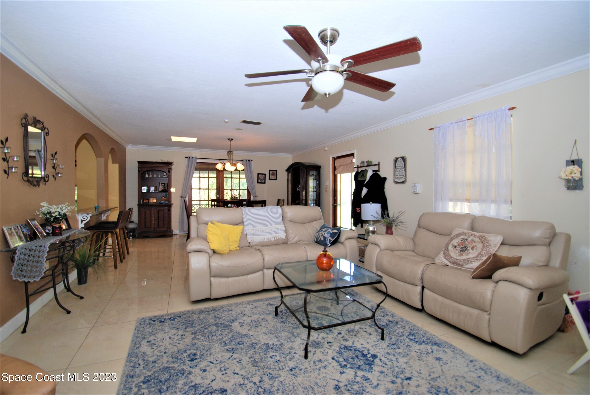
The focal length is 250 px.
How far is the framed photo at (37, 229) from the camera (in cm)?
246.4
